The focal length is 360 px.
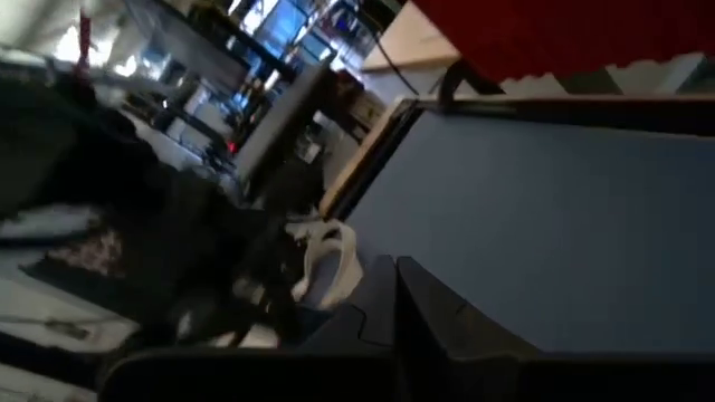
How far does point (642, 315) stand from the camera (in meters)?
0.242

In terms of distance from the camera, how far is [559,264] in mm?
306

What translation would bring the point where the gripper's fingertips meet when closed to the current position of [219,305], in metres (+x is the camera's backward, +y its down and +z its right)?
(-0.132, 0.050, -0.105)

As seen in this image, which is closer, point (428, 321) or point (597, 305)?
point (428, 321)

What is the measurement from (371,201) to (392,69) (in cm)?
44.8

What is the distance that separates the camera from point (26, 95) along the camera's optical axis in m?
0.178

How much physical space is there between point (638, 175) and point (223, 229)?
0.326 m

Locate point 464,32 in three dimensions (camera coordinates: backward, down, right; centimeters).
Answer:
(-41.3, -19.4, 11.8)

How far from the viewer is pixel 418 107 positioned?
2.260 feet

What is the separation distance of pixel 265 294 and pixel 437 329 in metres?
0.210

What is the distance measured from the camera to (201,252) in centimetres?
23.9

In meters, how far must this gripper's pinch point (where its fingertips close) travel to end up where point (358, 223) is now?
0.524

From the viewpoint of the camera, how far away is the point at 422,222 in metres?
0.488

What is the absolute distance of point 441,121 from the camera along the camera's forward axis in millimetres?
605

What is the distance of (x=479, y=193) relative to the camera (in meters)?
0.432

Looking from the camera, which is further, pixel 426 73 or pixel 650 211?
pixel 426 73

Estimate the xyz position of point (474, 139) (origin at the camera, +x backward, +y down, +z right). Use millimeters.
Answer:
(-501, -88, 157)

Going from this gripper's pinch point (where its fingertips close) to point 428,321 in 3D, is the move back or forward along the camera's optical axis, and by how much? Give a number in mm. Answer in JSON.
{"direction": "back", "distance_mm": 41}

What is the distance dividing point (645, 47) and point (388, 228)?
0.360 meters

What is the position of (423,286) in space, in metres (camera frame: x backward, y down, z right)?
(-0.081, 0.019, 0.014)

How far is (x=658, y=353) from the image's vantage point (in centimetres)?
22.6

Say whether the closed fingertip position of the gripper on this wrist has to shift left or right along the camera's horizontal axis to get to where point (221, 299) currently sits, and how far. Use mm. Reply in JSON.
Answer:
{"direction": "left", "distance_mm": 104}

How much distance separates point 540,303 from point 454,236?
0.139 meters

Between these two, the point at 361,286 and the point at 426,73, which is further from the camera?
the point at 426,73

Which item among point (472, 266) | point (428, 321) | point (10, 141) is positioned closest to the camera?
point (428, 321)

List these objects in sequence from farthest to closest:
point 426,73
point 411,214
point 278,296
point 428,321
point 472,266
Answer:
point 426,73 > point 411,214 > point 472,266 > point 278,296 > point 428,321

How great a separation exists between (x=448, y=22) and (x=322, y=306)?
15.96 inches
